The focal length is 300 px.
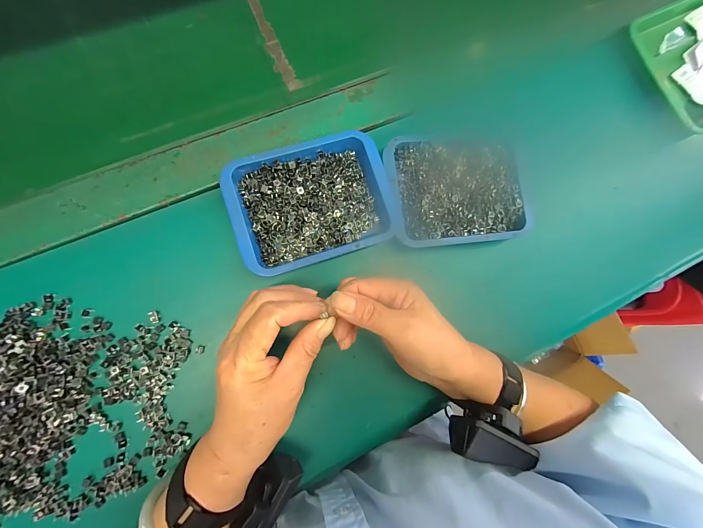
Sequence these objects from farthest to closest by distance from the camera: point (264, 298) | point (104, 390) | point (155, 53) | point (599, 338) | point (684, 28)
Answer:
point (599, 338) > point (684, 28) > point (155, 53) > point (104, 390) > point (264, 298)

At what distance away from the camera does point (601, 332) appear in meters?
0.893

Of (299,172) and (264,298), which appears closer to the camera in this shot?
(264,298)

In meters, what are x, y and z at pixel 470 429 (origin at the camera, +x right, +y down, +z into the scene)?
(0.092, 0.128, 0.234)

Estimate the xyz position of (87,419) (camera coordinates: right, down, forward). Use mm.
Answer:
(-231, 136, 264)

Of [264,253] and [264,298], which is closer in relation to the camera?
[264,298]

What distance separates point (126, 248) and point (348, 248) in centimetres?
21.3

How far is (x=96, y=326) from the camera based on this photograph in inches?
10.80

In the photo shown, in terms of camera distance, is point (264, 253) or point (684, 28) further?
point (684, 28)

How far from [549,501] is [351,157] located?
32.4 cm

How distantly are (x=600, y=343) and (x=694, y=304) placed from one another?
0.245 m

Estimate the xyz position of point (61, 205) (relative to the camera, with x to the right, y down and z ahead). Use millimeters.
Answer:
(-268, -54, 280)

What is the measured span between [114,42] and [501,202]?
1.401ft

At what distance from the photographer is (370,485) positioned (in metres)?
0.257

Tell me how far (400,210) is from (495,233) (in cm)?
10.4

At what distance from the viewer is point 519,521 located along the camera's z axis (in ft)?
0.639

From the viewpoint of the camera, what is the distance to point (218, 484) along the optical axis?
0.203m

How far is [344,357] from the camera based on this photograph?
0.306 metres

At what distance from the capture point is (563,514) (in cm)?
19.0

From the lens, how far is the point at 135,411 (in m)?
0.270

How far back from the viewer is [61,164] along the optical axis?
0.287 metres

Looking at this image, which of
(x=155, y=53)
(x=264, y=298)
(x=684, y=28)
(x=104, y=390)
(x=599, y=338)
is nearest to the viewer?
(x=264, y=298)

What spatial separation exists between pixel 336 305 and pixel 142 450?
0.742 feet
